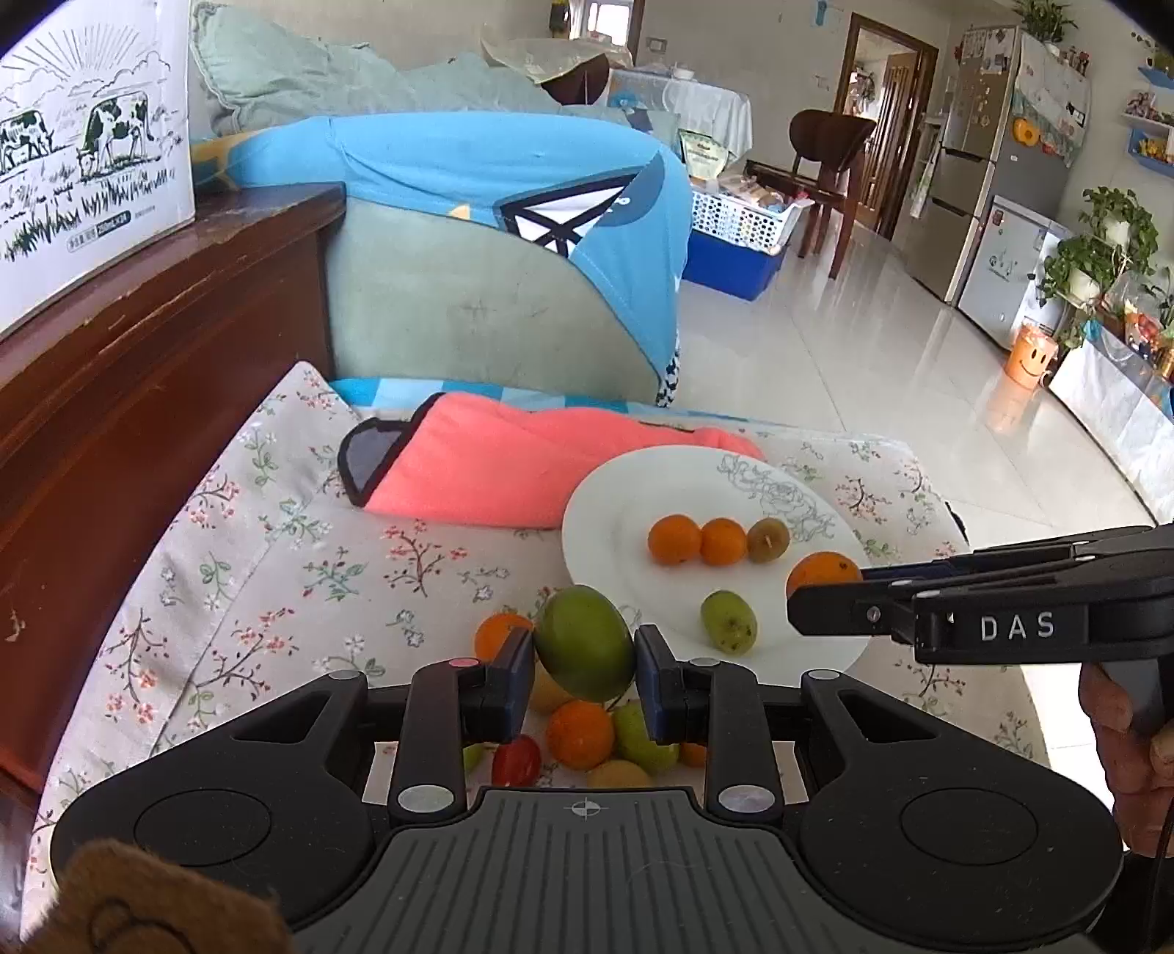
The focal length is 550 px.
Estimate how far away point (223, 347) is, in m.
0.296
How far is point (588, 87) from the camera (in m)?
1.640
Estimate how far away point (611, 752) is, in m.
0.226
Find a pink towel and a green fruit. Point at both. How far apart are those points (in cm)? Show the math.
Pink towel: at (478, 461), depth ≈ 34.8 cm
Green fruit: at (585, 647), depth ≈ 14.3 cm
Gap in the image plane ≈ 9.6 cm
Depth gap = 34.8 − 14.3 = 20.5 cm
Straight-line distance = √(gap in the image plane² + depth gap²) = √(9.6² + 20.5²) = 22.6 cm
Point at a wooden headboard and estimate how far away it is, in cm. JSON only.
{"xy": [128, 382], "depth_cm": 21.1}
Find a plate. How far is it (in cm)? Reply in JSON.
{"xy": [609, 518], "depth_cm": 34.5}
